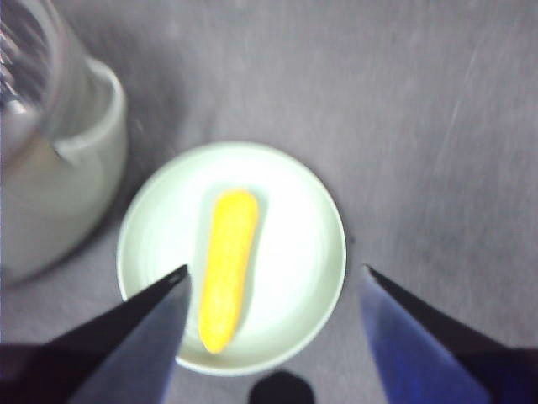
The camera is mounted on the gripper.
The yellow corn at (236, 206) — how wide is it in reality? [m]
approximately 0.033 metres

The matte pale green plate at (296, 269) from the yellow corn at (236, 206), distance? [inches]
approximately 3.2 inches

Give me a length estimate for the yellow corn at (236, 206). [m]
approximately 0.137 metres

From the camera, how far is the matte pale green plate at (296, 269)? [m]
approximately 0.350 metres

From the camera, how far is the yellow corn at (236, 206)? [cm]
approximately 33.2 centimetres

